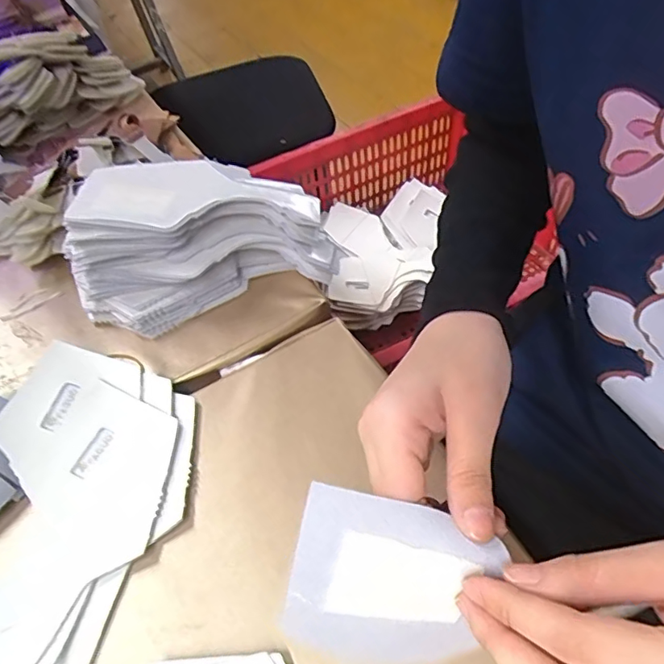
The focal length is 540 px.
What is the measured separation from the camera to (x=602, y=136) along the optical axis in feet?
0.81

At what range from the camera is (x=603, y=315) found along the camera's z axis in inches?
11.45

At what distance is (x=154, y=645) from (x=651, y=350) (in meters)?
0.30

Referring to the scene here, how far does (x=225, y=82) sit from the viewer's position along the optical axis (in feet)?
4.47

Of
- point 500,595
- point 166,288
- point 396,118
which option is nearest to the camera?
point 500,595

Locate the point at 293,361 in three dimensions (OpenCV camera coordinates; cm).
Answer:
(-2.8, 2.2, 39.2)

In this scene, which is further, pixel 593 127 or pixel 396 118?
pixel 396 118

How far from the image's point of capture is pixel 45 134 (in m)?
0.59

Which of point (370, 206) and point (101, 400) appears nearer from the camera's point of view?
point (101, 400)

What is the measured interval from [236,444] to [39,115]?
455mm

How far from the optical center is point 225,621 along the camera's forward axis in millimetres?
287

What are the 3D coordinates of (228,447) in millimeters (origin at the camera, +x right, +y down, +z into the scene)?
(-69, 76, 351)

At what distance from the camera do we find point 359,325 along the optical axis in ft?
2.60

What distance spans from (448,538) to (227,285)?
0.27 meters

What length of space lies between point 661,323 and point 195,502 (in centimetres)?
27.5

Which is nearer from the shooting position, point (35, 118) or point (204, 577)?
point (204, 577)

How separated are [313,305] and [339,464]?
0.439 feet

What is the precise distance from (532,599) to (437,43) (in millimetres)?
2771

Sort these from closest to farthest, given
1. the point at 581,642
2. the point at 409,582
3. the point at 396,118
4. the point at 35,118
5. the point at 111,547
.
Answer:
the point at 581,642
the point at 409,582
the point at 111,547
the point at 35,118
the point at 396,118

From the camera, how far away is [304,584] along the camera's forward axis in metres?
0.22

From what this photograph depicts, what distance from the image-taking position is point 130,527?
1.040 feet

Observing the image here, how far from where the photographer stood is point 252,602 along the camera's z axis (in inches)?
11.45

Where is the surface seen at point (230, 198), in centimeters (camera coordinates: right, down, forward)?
(-7.8, -10.2, 40.9)
